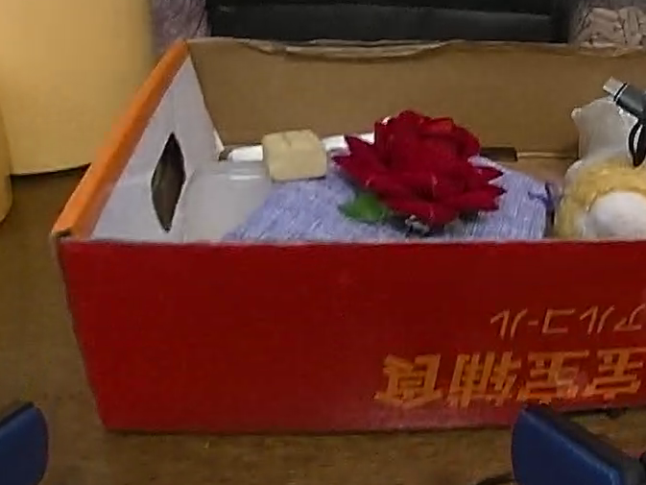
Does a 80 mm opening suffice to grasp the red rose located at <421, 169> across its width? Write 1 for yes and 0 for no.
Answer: 1
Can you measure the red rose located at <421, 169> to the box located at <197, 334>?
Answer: Roughly 104 mm.
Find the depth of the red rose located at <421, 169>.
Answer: Roughly 249 mm.
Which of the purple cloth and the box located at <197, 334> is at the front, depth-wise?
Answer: The box.
